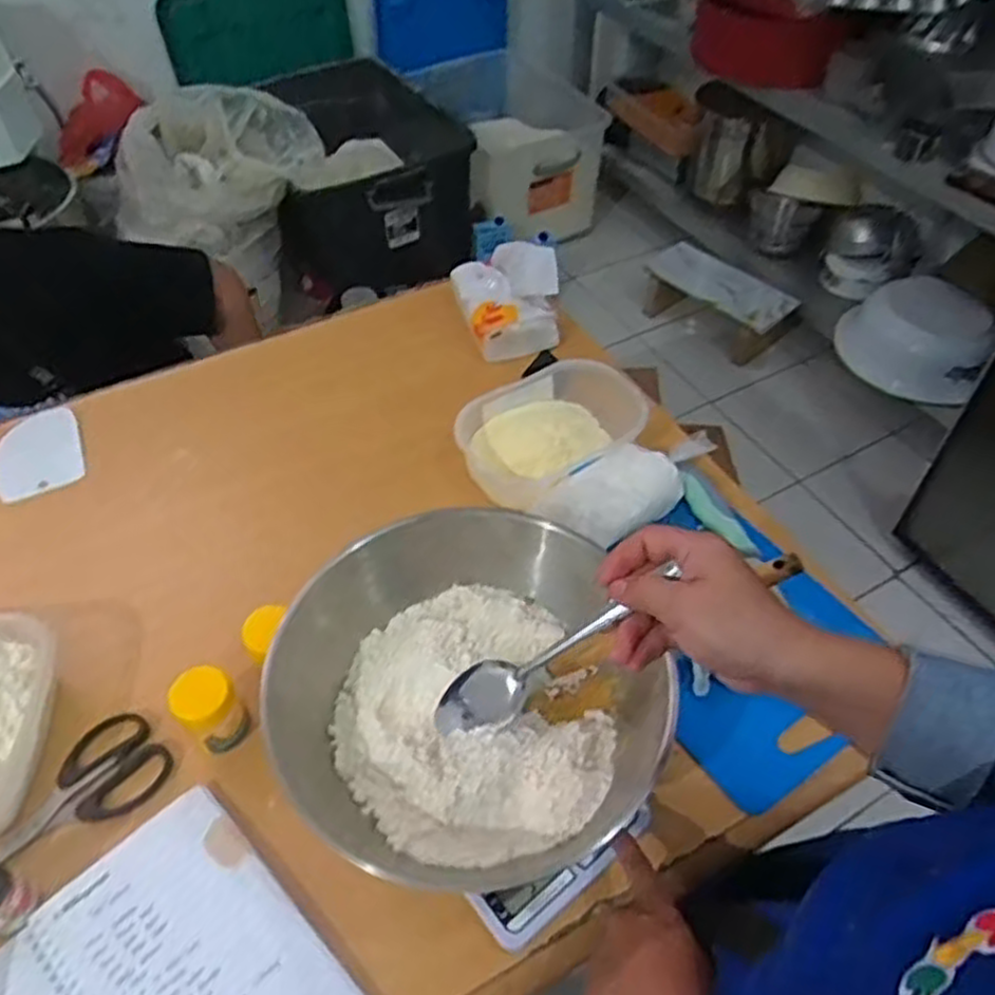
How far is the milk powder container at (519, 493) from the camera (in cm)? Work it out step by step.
Edge pixels: (471, 478), (625, 375)
Real size ≈ 18.8 cm
Apparent size = √((625 - 471)² + (478 - 375)²) = 185 px
Focal length ≈ 800 px
Depth = focal length × real size / apparent size = 800 × 18.8 / 185 = 81.3 cm
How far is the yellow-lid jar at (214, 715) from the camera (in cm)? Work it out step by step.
Edge pixels: (178, 676), (242, 740)
Real size ≈ 7.0 cm
Apparent size = √((242 - 178)² + (740 - 676)²) = 91 px
Depth = focal length × real size / apparent size = 800 × 7.0 / 91 = 61.5 cm
